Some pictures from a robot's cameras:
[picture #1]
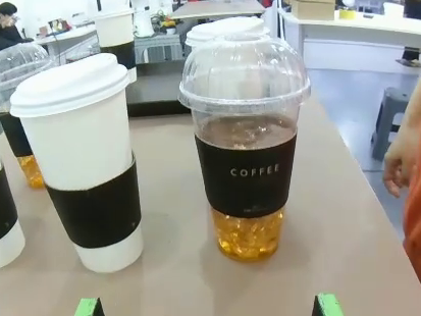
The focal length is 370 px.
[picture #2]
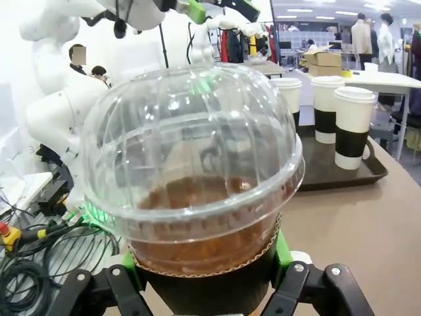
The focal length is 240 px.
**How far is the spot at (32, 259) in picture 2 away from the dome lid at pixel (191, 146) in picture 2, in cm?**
Roughly 69.7 centimeters.

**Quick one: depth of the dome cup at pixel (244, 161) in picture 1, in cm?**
Roughly 24.7 centimeters.

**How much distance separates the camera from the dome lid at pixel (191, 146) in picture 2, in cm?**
Roughly 7.8 centimeters.

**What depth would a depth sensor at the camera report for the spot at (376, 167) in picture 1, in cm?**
Roughly 211.0 centimeters.

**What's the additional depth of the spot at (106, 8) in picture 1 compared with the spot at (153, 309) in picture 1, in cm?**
Roughly 225.4 centimeters.

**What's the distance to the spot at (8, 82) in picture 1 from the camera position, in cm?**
Roughly 36.0 centimeters.

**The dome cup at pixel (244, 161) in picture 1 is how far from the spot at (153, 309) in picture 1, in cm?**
Roughly 13.2 centimeters.

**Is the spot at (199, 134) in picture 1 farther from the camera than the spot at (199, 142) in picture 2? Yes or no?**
Yes.

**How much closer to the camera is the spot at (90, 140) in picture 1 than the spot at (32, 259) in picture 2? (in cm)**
25.1 centimeters.

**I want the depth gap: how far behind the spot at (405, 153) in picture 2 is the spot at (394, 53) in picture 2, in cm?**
Roughly 75.3 centimeters.

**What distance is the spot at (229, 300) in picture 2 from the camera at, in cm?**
Roughly 10.1 centimeters.

